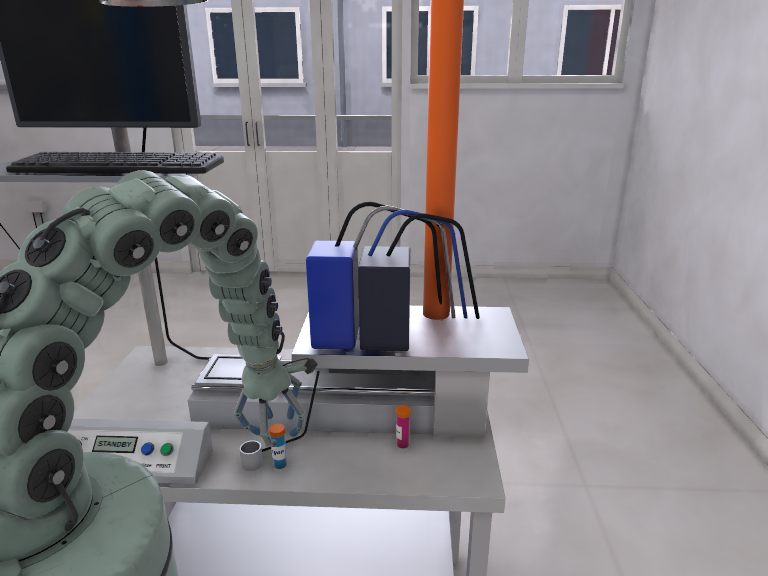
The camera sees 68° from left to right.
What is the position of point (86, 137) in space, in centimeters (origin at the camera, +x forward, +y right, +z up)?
(414.1, -217.3, 109.9)

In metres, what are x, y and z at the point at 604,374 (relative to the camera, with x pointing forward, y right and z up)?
(3.090, 1.202, -0.472)

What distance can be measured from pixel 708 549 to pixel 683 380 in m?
1.20

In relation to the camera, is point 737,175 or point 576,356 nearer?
point 737,175

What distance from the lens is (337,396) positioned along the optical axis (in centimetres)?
134.4

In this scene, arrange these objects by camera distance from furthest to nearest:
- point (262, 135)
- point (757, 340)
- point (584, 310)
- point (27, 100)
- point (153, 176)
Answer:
point (262, 135)
point (584, 310)
point (757, 340)
point (27, 100)
point (153, 176)

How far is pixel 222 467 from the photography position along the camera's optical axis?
123.5 centimetres

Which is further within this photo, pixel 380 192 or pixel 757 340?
pixel 380 192

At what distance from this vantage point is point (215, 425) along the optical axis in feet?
4.45

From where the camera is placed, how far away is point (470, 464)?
1240 millimetres

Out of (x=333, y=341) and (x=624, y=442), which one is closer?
(x=333, y=341)

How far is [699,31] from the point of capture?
306.2 centimetres

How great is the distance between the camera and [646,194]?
3.72 meters

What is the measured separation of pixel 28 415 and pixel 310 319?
669 millimetres

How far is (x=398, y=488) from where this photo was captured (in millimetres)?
1174

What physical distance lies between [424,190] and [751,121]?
2.10 metres

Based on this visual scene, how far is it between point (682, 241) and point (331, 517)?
2.52 meters

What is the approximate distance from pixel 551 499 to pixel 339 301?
1503mm

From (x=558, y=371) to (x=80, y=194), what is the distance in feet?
9.29

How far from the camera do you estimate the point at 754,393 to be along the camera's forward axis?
8.289 ft

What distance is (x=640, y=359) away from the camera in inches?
127.47

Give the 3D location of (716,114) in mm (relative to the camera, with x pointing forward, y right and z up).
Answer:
(2878, 1688, 881)

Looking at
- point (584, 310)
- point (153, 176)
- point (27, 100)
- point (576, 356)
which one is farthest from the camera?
point (584, 310)
